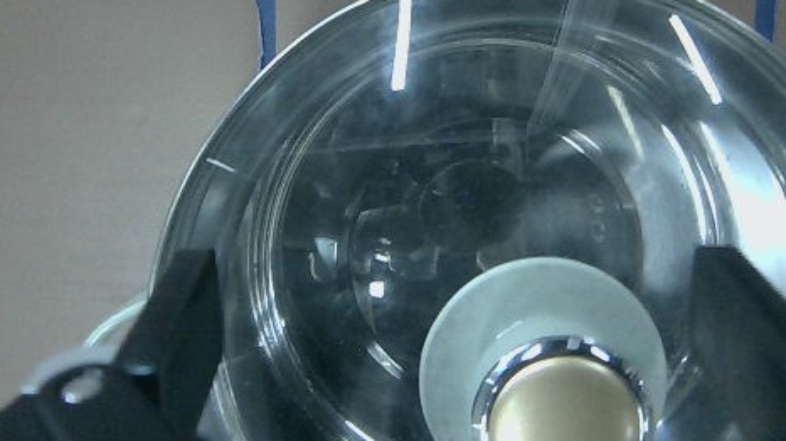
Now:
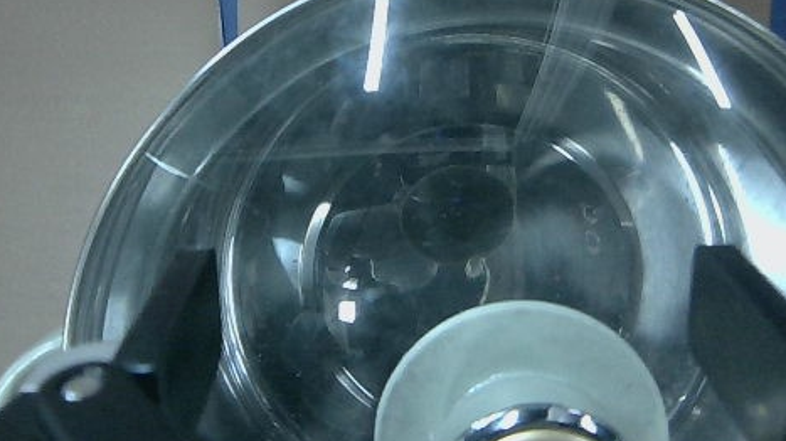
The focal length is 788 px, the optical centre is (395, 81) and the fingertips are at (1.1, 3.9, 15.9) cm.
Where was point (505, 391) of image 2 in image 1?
[530, 329]
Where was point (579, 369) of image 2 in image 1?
[592, 313]
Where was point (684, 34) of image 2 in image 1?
[677, 33]
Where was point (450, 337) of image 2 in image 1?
[482, 288]
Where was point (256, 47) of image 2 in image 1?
[298, 54]
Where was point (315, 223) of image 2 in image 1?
[349, 210]
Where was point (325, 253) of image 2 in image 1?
[354, 239]
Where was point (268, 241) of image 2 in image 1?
[309, 227]
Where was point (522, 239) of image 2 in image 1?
[535, 223]
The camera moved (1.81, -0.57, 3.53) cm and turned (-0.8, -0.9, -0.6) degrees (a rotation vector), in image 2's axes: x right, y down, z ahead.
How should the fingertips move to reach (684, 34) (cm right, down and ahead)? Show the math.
Match in image 1: (677, 33)
Lens distortion: small, but the parallax is too slight for a reliable depth
Depth by eye ≈ 22.1 cm
Right of the camera = (x - centre x) * depth / focal length = (684 - 395) * 22.1 / 788 = 8.1 cm
Down from the camera = (y - centre y) * depth / focal length = (34 - 81) * 22.1 / 788 = -1.3 cm
Offset = (right, down, depth) - fingertips = (8.1, -1.3, 22.1) - (1.1, 3.9, 15.9) = (7.0, -5.2, 6.2) cm
Between the fingers? no
